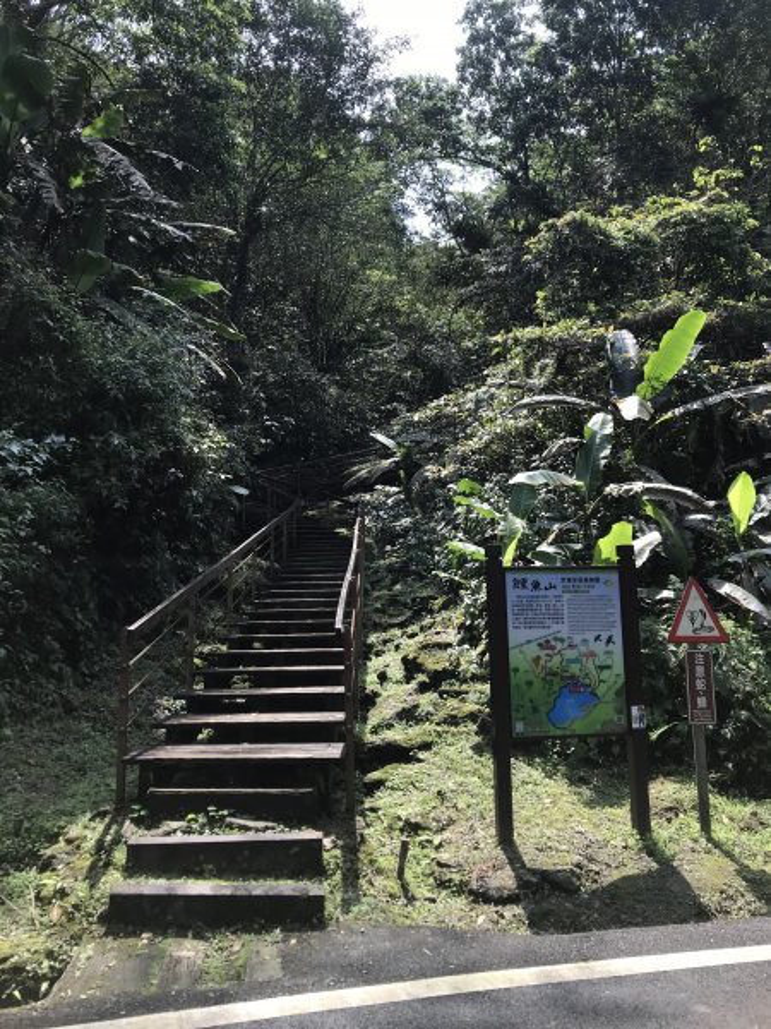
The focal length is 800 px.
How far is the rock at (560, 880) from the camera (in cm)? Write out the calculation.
Endpoints: (540, 877), (580, 877)
True span ≈ 22.2 cm
Span in the image = 580 - 540 = 40 px
Depth = focal length × true span / span in the image = 800 × 22.2 / 40 = 444.0 cm
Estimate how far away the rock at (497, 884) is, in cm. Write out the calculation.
Endpoints: (468, 890), (520, 890)
True span ≈ 28.4 cm
Span in the image = 520 - 468 = 52 px
Depth = focal length × true span / span in the image = 800 × 28.4 / 52 = 436.9 cm
